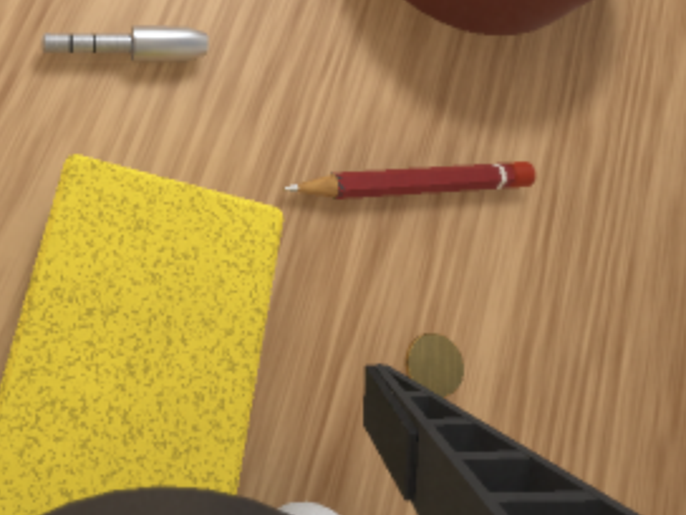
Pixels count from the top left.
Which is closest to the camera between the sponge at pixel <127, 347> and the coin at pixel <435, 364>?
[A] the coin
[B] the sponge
[B]
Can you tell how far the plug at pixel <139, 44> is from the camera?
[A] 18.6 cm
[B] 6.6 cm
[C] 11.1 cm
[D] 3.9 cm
[A]
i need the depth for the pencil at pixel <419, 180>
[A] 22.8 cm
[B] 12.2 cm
[A]
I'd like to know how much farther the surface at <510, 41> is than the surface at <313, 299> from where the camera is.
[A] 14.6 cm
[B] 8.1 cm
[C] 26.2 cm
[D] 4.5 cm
[D]
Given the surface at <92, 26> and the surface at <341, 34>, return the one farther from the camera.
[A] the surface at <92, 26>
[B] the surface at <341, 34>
[B]
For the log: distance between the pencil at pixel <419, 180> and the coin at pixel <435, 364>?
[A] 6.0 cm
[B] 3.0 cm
[A]
